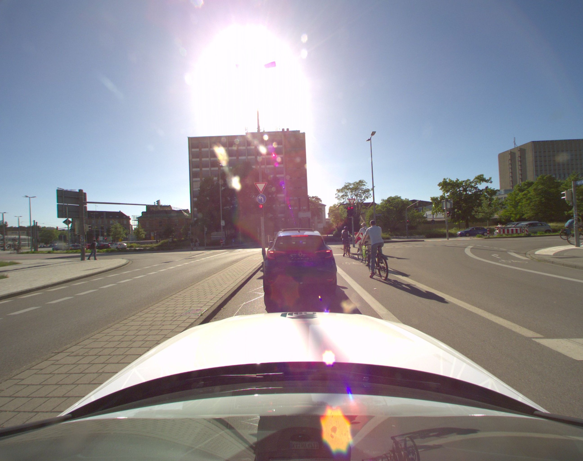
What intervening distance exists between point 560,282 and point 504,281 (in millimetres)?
1355

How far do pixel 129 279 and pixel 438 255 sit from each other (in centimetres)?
1433

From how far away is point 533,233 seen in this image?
2541 centimetres

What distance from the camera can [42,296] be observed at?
624 cm

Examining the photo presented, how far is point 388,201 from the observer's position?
44.5 metres

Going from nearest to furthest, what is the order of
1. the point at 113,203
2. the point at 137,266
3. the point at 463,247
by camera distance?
the point at 137,266 → the point at 463,247 → the point at 113,203

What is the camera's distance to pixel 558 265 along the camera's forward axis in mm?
8248

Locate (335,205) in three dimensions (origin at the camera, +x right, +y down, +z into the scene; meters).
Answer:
(14.28, -8.37, 78.57)

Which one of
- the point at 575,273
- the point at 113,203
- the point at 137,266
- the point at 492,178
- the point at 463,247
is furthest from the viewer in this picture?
the point at 492,178

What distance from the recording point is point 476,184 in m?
44.7

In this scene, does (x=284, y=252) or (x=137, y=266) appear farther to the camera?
(x=137, y=266)

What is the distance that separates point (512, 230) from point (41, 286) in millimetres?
35600

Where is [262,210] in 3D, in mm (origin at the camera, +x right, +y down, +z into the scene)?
(-8257, -4600, 54063)

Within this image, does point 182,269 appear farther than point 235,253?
No

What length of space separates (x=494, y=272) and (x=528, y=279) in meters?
1.08

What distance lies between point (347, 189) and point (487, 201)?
37.5 m

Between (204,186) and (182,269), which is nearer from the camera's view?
(182,269)

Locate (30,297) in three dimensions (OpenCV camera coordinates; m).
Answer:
(-7.53, 1.92, 6.19)

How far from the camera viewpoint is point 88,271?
1091 centimetres

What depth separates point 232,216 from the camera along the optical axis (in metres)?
49.4

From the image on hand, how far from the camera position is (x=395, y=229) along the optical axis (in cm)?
5378

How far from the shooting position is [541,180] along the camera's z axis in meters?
46.7

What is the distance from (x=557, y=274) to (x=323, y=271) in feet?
25.7
